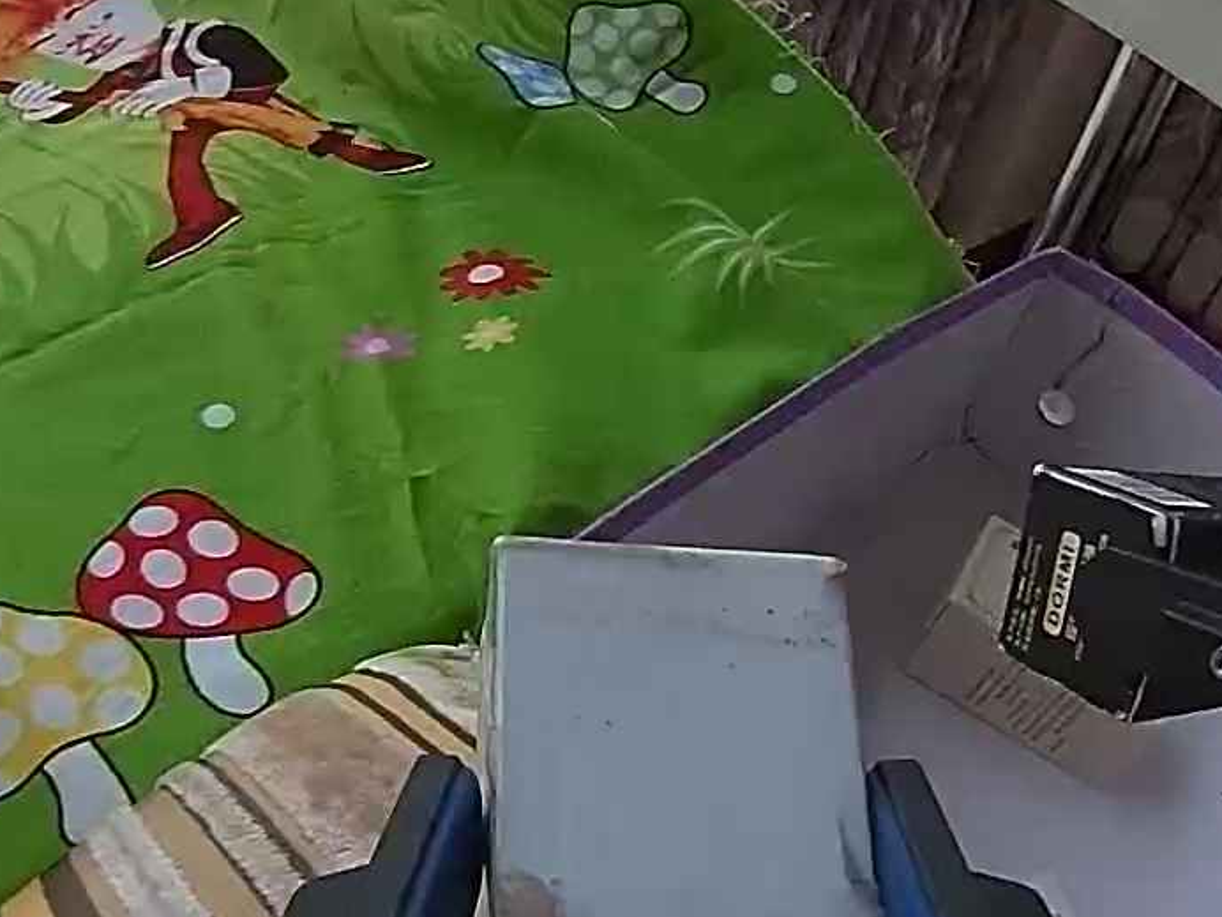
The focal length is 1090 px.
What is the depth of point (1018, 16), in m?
1.15
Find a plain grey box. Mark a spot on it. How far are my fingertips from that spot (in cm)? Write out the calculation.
Where the fingertips would meet: pixel (657, 783), depth ≈ 13.1 cm
Plain grey box: pixel (675, 780), depth ≈ 10.7 cm
Ahead = object depth - fingertip depth = 10.7 - 13.1 = -2.4 cm
Right of the fingertips ≈ 0.2 cm
Down from the fingertips ≈ -0.7 cm
Distance = √(ahead² + right² + down²) = √((-2.4)² + 0.2² + (-0.7)²) = 2.5 cm
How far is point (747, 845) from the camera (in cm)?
10.5
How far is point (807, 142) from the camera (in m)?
0.42
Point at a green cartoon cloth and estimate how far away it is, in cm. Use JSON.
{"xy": [195, 198], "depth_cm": 35.7}
